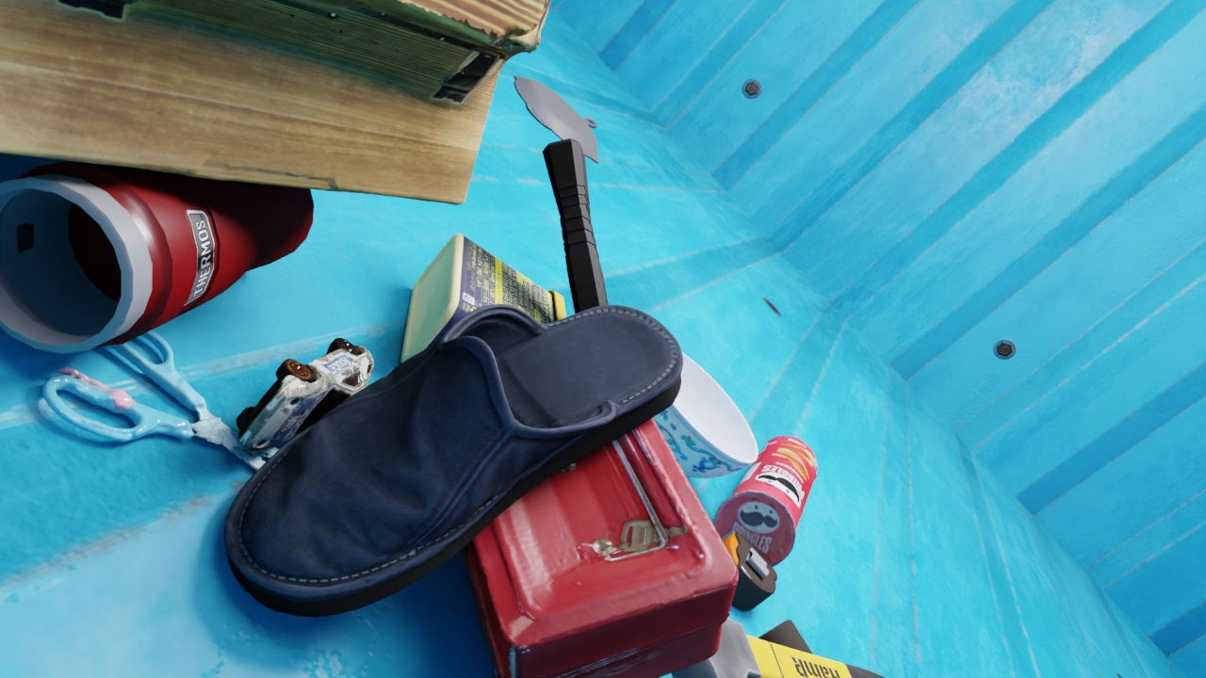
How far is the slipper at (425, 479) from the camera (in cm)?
43.7
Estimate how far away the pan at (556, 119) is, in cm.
160.2
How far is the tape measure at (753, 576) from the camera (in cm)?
74.1
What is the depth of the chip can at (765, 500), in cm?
87.7
